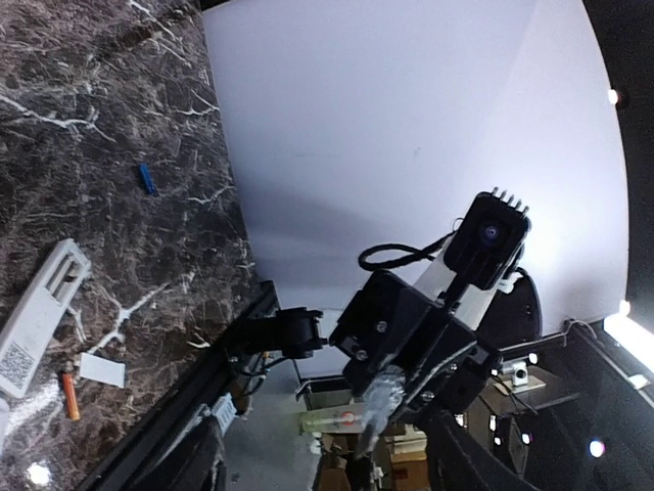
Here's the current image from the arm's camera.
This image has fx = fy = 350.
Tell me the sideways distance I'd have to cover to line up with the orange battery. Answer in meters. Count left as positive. +0.222
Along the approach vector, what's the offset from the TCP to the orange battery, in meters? 0.102
